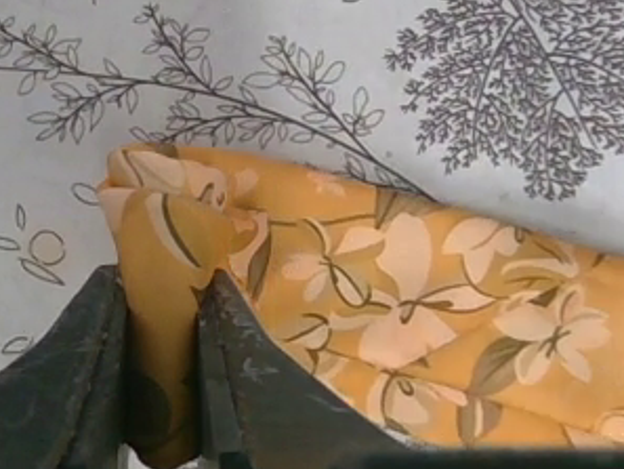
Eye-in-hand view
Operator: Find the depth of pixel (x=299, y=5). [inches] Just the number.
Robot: 7.1
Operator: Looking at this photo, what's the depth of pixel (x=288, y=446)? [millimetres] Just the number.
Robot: 78
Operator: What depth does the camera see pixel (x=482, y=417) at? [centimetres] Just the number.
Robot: 18.2
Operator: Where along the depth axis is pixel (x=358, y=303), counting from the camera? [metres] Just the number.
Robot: 0.177
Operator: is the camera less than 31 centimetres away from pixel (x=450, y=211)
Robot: Yes
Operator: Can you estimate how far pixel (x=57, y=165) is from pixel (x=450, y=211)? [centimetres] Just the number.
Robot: 7.9
